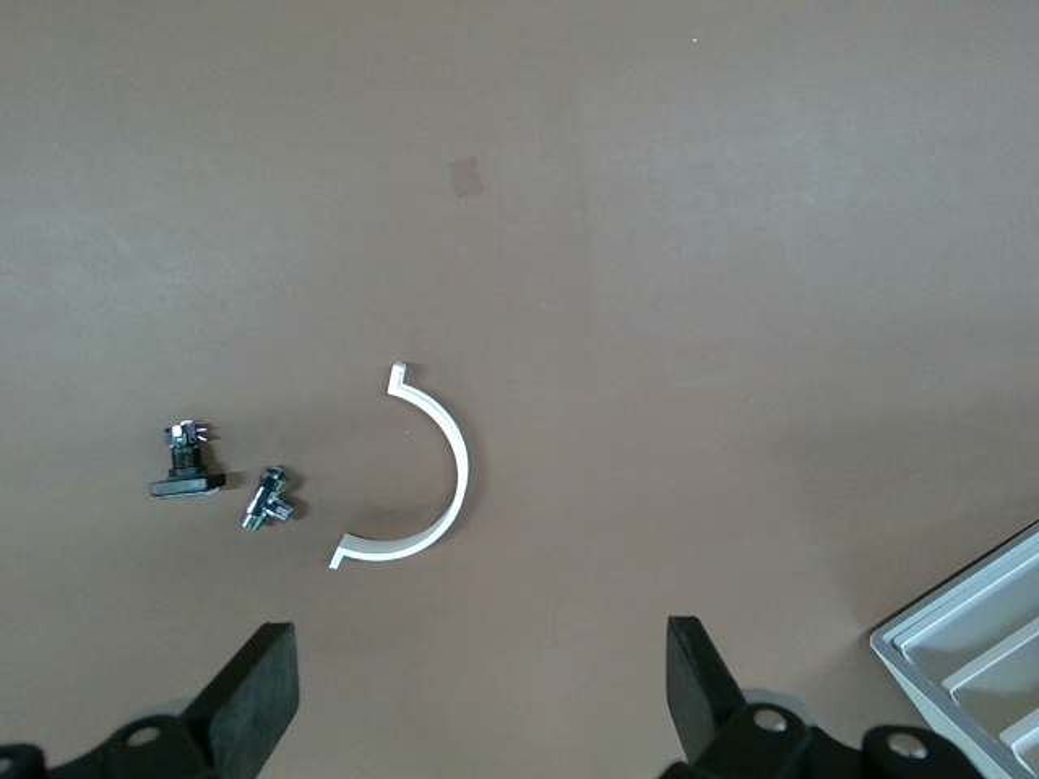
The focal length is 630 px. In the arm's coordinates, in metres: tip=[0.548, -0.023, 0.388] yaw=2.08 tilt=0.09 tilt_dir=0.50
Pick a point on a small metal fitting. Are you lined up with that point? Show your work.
Small metal fitting: at (271, 502)
Going straight down, the gripper lands at: (513, 385)
Error right in the image ≈ -0.217 m
Error up in the image ≈ -0.099 m
Image right, in the arm's axes = (cos(yaw), sin(yaw)) = (cos(2.08), sin(2.08)) = (-0.487, 0.873)
Image up, in the arm's axes = (-sin(yaw), cos(yaw)) = (-0.873, -0.487)
Move = error right × image right + error up × image up = -0.217 × (-0.487, 0.873) + (-0.099) × (-0.873, -0.487) = (0.192, -0.141) m
Goal = tip + move = (0.548, -0.023) + (0.192, -0.141) = (0.740, -0.164) m
Length of the move = √(0.192² + (-0.141)²) = 0.238 m
Lined up (within 0.02 m)? 0.238 ≥ 0.02, so no
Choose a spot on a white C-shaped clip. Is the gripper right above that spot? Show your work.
White C-shaped clip: at (461, 469)
Going straight down, the gripper lands at: (513, 385)
Error right in the image ≈ -0.046 m
Error up in the image ≈ -0.072 m
Image right, in the arm's axes = (cos(yaw), sin(yaw)) = (cos(2.08), sin(2.08)) = (-0.487, 0.873)
Image up, in the arm's axes = (-sin(yaw), cos(yaw)) = (-0.873, -0.487)
Move = error right × image right + error up × image up = -0.046 × (-0.487, 0.873) + (-0.072) × (-0.873, -0.487) = (0.085, -0.005) m
Goal = tip + move = (0.548, -0.023) + (0.085, -0.005) = (0.633, -0.028) m
Length of the move = √(0.085² + (-0.005)²) = 0.085 m
Lined up (within 0.02 m)? 0.085 ≥ 0.02, so no
